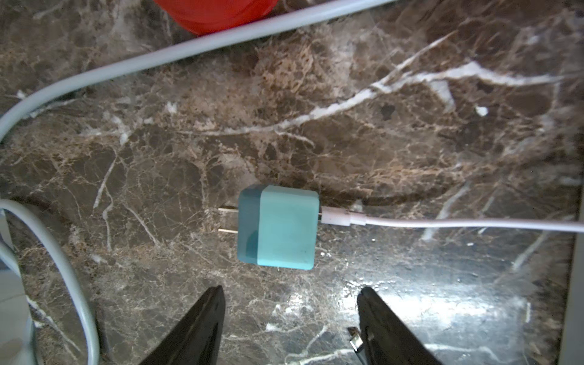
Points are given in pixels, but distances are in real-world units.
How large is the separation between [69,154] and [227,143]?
0.129 m

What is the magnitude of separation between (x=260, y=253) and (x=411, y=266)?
0.096m

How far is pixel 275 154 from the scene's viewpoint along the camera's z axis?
0.134 metres

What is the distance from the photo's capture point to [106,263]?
16.6 centimetres

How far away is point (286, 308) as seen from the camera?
14.8 centimetres

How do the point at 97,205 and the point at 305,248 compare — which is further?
the point at 97,205

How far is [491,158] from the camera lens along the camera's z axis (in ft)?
0.380

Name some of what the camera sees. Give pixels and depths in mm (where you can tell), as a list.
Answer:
- worktop (411, 126): 120 mm
- small metal connector (353, 339): 141 mm
- teal wall charger (277, 227): 113 mm
- white USB cable (443, 224)
- red cup (215, 12): 110 mm

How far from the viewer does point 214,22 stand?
0.378 ft

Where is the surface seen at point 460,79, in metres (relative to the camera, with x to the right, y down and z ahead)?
(0.095, -0.053, 0.113)

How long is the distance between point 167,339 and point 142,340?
158 millimetres

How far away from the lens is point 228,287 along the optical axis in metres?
0.153

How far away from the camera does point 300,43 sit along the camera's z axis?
0.400ft

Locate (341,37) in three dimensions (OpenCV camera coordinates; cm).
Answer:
(3.0, -7.9, 11.8)

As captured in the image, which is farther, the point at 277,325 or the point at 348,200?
the point at 277,325

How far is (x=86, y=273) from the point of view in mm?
171

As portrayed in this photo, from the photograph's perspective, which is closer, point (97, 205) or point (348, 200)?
point (348, 200)

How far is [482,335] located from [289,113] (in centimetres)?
18.1
